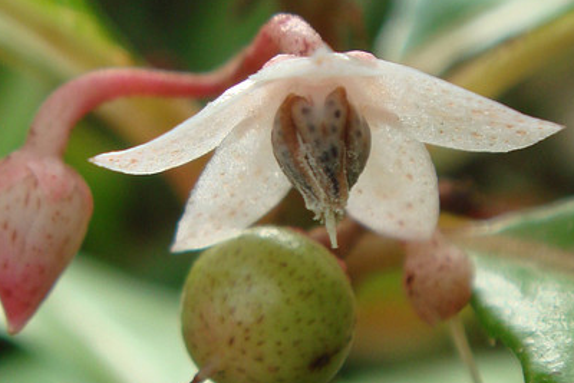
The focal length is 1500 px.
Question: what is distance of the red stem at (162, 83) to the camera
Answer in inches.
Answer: 1.9 inches

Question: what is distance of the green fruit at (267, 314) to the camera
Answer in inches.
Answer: 1.8 inches

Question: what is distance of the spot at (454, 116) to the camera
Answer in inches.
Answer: 1.8 inches

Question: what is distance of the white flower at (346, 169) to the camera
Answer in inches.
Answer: 1.9 inches

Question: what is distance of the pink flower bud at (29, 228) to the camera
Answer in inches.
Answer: 1.8 inches

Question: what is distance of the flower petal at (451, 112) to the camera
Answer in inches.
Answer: 1.8 inches

